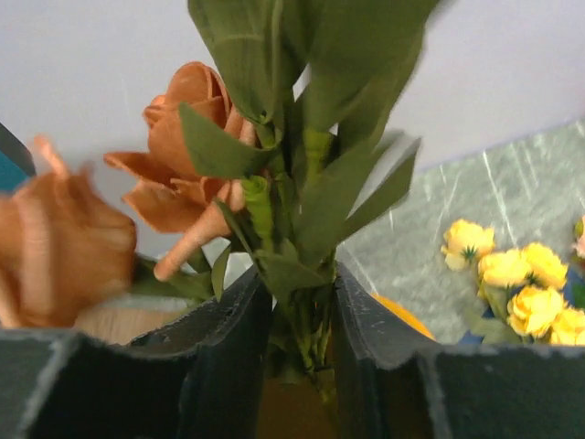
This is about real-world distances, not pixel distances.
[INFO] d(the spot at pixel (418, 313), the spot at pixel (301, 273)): 0.36 metres.
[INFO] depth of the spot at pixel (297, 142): 0.10 metres.
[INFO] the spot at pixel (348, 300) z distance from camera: 0.10 metres.
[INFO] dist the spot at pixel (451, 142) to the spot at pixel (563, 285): 0.21 metres.
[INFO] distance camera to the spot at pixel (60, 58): 0.24 metres.
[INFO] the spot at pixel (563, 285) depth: 0.42 metres.
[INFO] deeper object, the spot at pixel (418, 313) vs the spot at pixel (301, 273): The spot at pixel (418, 313).
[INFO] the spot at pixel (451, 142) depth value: 0.49 metres.
